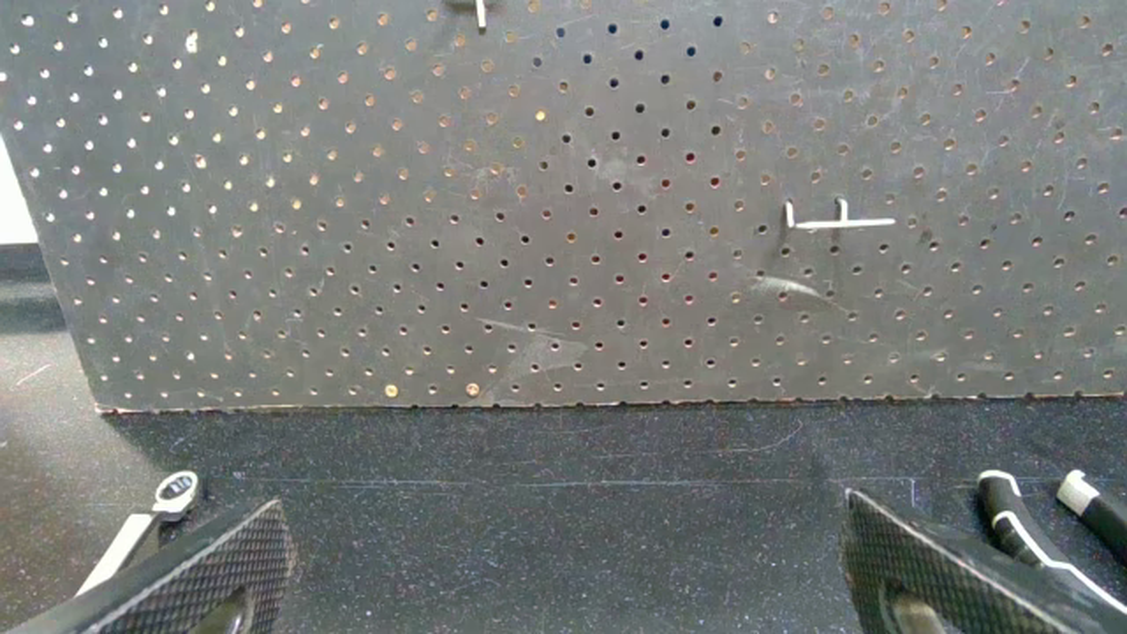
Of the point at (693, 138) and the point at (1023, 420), the point at (1023, 420) is lower.
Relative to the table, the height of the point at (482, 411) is 0.0 cm.
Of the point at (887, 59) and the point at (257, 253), the point at (257, 253) is lower.
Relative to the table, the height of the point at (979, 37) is 19.2 cm.
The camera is 23.1 cm above the table.
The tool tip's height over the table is 15.1 cm.
